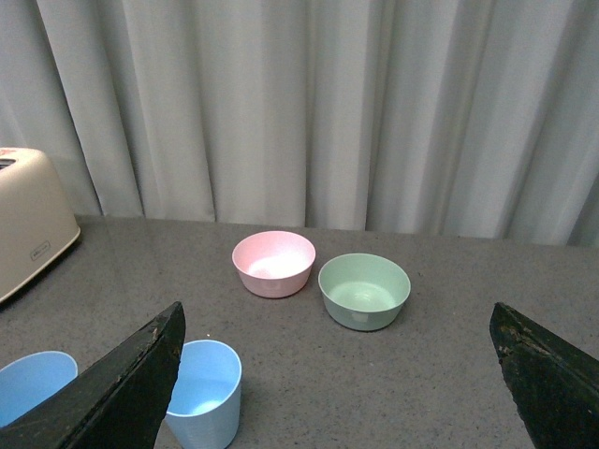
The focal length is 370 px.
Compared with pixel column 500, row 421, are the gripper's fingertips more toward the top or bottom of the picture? top
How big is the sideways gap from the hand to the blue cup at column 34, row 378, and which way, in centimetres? left 24.8 cm
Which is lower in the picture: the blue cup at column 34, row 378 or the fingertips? the blue cup at column 34, row 378
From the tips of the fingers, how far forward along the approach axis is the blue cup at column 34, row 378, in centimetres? 14.4 cm
